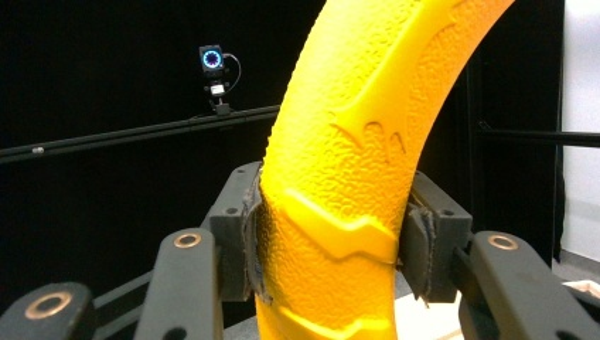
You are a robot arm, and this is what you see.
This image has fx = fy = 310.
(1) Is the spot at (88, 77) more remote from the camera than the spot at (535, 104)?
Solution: nope
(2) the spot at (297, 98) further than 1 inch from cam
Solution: yep
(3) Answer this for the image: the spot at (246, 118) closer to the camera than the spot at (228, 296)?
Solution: nope
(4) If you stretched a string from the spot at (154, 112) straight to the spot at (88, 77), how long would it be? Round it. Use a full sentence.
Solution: As the crow flies, the spot at (154, 112) to the spot at (88, 77) is 8 inches.
